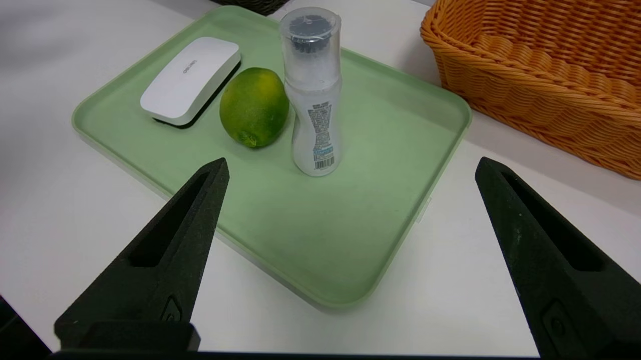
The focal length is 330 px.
Toward the slim white bottle at (310, 25): must the orange basket at (537, 56) shift left or right in the frame?
left

Is the slim white bottle at (310, 25) supposed to come closer to the camera or go farther from the camera to get to the green fruit at (254, 103)?
farther

Relative to the orange basket at (537, 56), tell me if the green fruit at (254, 103) is right or left in the image.
left

Suppose the orange basket at (537, 56) doesn't move. Would the slim white bottle at (310, 25) have to travel farther from the camera or closer to the camera to reach it?
farther

